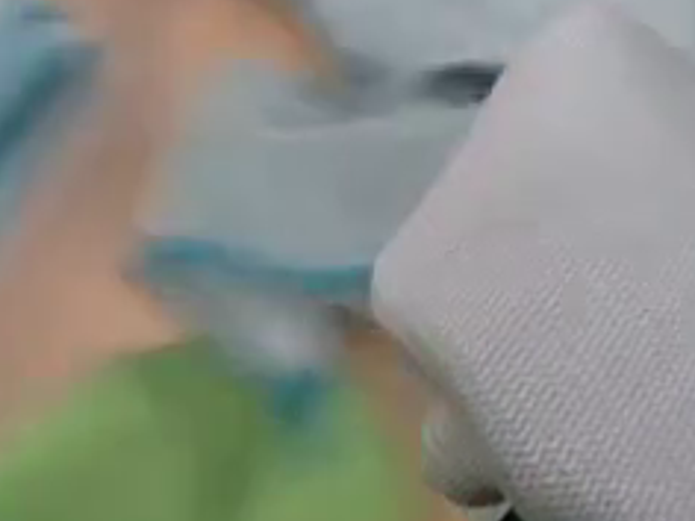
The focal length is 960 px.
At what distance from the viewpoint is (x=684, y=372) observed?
0.239 feet

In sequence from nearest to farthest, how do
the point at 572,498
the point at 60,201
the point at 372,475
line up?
the point at 572,498 → the point at 372,475 → the point at 60,201

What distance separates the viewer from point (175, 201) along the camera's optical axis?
27.8 cm

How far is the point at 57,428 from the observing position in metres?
0.26

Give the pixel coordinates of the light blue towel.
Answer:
[631, 354]

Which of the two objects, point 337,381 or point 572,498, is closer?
point 572,498

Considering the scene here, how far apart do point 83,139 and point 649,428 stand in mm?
266

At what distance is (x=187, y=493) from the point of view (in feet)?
0.89

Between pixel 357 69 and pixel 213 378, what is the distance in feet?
0.35

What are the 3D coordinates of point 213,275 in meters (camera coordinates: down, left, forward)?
(0.004, 0.034, 0.278)

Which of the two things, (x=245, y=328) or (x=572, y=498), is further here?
(x=245, y=328)

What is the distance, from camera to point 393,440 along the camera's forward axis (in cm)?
30.3

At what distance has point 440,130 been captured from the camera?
0.945ft

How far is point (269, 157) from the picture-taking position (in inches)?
11.11

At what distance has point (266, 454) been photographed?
27.5 centimetres

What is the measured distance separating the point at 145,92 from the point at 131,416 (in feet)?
0.34

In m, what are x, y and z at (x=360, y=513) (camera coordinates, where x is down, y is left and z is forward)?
(0.068, -0.005, 0.262)
